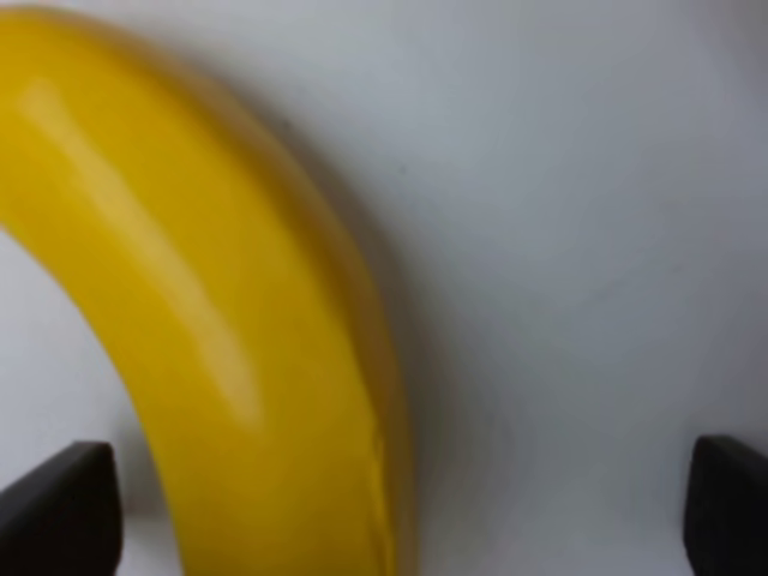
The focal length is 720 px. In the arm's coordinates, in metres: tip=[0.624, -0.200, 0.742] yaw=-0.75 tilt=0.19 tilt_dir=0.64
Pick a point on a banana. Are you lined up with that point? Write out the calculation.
Banana: at (225, 293)
Where the gripper would land: (411, 477)
Error right in the image ≈ -0.026 m
Error up in the image ≈ 0.036 m
Image right, in the arm's axes = (cos(yaw), sin(yaw)) = (cos(-0.75), sin(-0.75)) = (0.732, -0.682)
Image up, in the arm's axes = (-sin(yaw), cos(yaw)) = (0.682, 0.732)
Move = error right × image right + error up × image up = -0.026 × (0.732, -0.682) + 0.036 × (0.682, 0.732) = (0.006, 0.044) m
Goal = tip + move = (0.624, -0.200) + (0.006, 0.044) = (0.630, -0.156) m
Distance to move = √(0.006² + 0.044²) = 0.044 m
Lined up (within 0.02 m)? 0.044 ≥ 0.02, so no
